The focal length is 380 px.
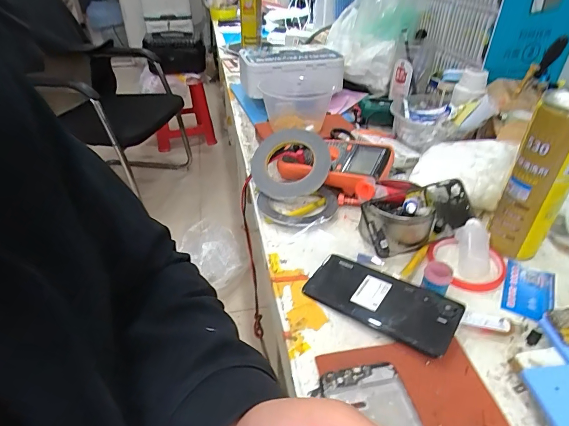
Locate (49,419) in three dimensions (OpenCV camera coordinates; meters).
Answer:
(-0.125, 0.110, 0.202)

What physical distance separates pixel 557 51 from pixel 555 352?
1.727ft

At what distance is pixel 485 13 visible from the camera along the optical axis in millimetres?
780

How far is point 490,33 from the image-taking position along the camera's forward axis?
0.744 m

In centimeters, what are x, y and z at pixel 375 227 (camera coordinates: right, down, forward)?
(11.6, 1.9, 48.5)

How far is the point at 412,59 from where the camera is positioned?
0.829 m

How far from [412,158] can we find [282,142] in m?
0.232

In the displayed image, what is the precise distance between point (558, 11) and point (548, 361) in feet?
2.452

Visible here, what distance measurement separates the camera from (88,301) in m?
0.232

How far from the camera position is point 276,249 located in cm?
51.1

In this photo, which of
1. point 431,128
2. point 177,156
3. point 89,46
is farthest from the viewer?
point 177,156

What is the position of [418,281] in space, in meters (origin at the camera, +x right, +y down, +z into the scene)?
(0.153, 0.079, 0.434)

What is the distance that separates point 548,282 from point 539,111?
20.6cm

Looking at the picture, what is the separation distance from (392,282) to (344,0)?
3.293 feet

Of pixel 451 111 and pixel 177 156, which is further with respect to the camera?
pixel 177 156

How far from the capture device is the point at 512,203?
0.459 metres

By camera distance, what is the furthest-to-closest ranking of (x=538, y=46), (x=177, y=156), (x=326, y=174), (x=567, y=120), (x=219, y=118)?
1. (x=219, y=118)
2. (x=177, y=156)
3. (x=538, y=46)
4. (x=326, y=174)
5. (x=567, y=120)

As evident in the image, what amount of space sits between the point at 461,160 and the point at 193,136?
2339 millimetres

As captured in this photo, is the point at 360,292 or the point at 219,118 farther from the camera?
the point at 219,118

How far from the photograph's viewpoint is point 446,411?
1.078 ft

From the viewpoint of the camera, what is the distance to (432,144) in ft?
2.158

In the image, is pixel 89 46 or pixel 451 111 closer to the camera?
pixel 451 111

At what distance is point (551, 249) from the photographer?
510mm
